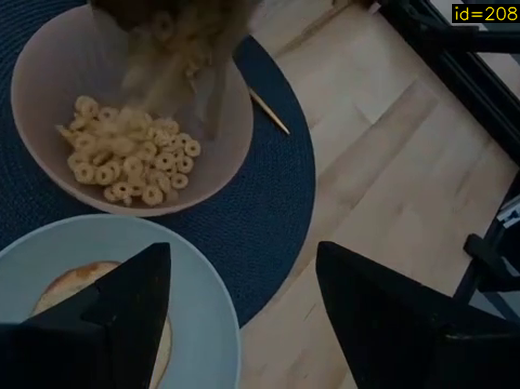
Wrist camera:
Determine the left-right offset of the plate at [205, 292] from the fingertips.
2.0 centimetres to the left
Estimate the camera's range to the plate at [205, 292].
Approximately 27.5 centimetres
